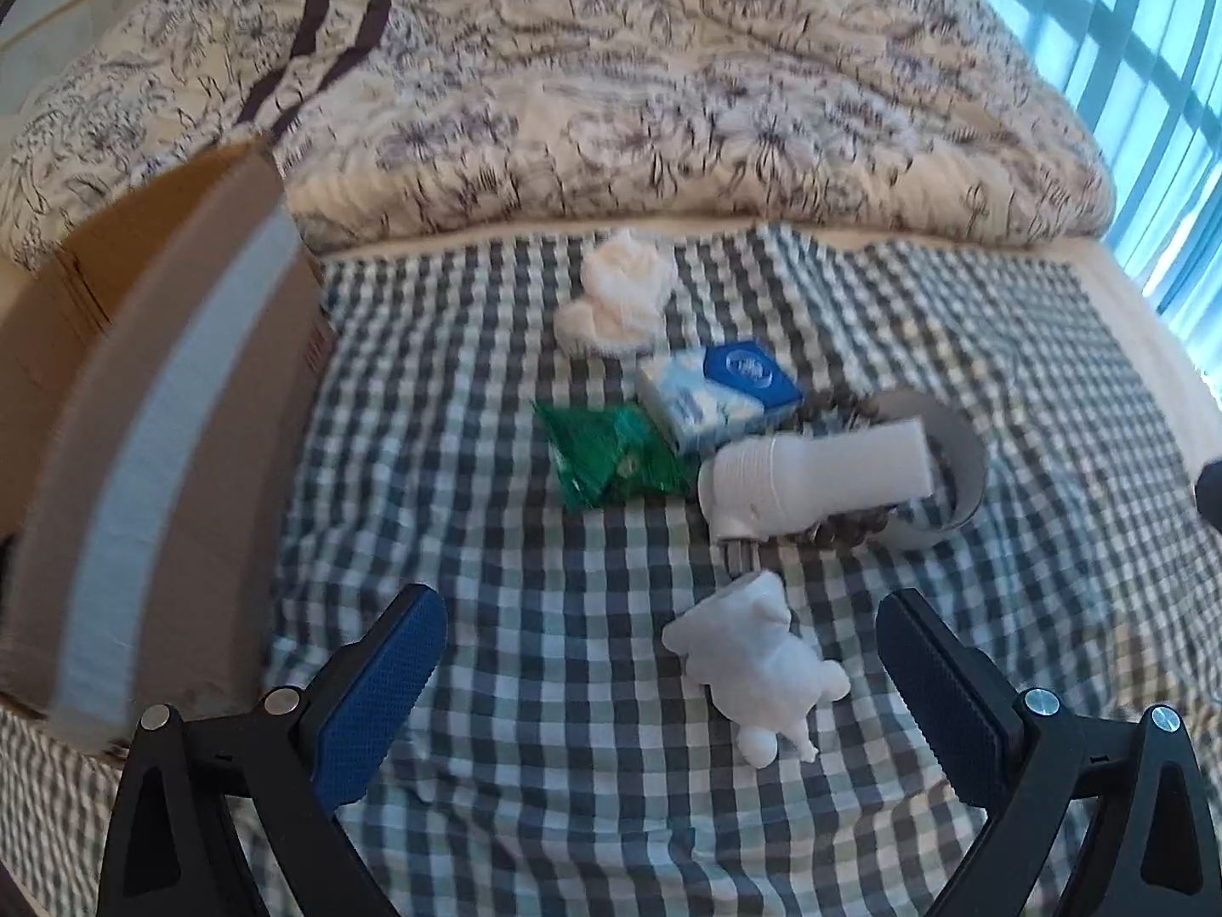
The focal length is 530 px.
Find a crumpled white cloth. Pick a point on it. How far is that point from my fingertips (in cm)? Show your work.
Where the fingertips would meet: pixel (658, 579), depth ≈ 13.1 cm
Crumpled white cloth: pixel (617, 298), depth ≈ 26.4 cm
Forward = object depth - fingertip depth = 26.4 - 13.1 = 13.3 cm
Right of the fingertips ≈ -2.1 cm
Down from the fingertips ≈ -10.9 cm
Total distance = √(forward² + right² + down²) = √(13.3² + (-2.1)² + (-10.9)²) = 17.3 cm
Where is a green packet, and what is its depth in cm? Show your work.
Position in the image: (617, 455)
Opposite edges: (612, 405), (624, 502)
Apparent size = √((624 - 612)² + (502 - 405)²) = 98 px
Actual size ≈ 4.3 cm
Depth = focal length · actual size / apparent size = 530 · 4.3 / 98 = 23.3 cm
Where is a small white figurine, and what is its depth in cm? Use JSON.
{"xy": [762, 672], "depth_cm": 16.9}
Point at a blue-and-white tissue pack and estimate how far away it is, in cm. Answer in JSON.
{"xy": [724, 395], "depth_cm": 24.3}
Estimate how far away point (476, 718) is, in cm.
17.2
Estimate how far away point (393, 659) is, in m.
0.08
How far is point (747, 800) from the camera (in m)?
0.16
